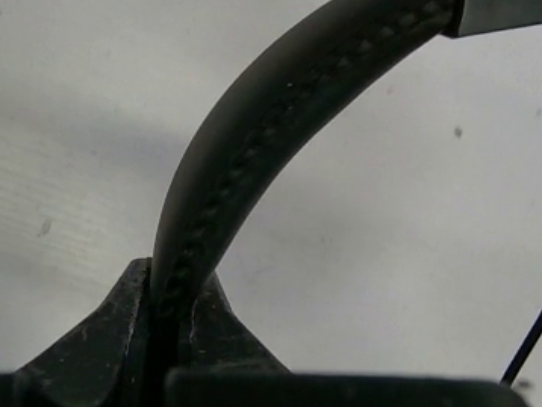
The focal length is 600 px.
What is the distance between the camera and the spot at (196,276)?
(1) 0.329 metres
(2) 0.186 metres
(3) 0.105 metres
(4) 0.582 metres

3

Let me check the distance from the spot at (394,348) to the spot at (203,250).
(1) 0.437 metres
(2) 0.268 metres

2

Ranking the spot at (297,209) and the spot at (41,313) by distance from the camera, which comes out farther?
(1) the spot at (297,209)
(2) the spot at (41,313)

1

